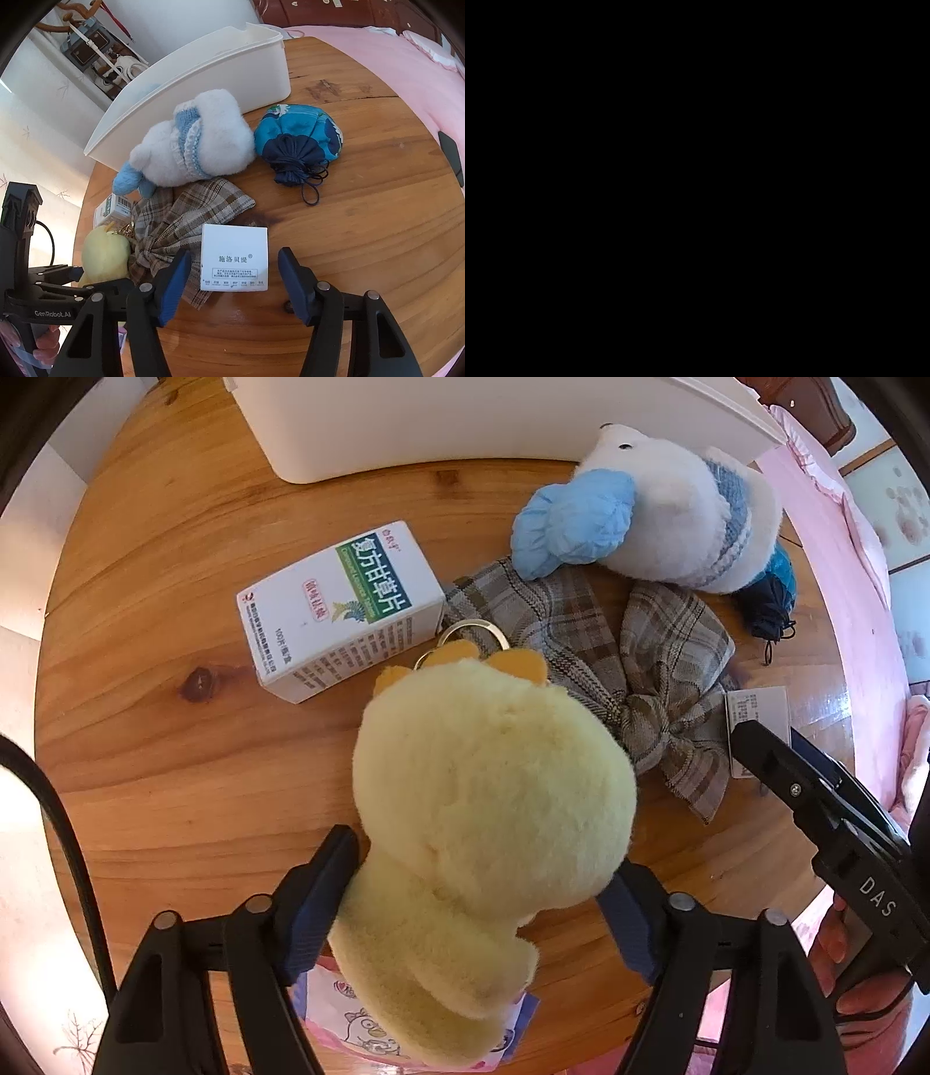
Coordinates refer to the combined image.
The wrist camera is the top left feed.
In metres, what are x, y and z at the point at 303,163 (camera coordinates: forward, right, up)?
(0.119, 0.049, 0.029)

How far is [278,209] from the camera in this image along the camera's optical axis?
5.58 inches

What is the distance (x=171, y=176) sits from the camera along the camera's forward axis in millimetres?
150

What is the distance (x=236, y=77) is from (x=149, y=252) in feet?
0.613

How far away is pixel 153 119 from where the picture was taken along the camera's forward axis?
18.0cm

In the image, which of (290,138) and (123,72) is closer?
(290,138)

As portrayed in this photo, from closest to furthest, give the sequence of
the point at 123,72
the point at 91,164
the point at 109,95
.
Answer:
1. the point at 91,164
2. the point at 123,72
3. the point at 109,95

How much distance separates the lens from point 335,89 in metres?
0.169

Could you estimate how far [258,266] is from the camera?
0.326 feet

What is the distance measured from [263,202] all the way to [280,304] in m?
0.083

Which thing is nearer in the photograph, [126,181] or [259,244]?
[259,244]

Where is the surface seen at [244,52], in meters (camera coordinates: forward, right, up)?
(0.123, 0.009, 0.143)

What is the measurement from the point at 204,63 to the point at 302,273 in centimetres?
18.8

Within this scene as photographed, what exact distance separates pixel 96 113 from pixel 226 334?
68.8 centimetres

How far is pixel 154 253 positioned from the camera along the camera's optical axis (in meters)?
0.137

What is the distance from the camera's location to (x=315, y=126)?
120 mm

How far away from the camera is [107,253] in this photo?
0.127 metres

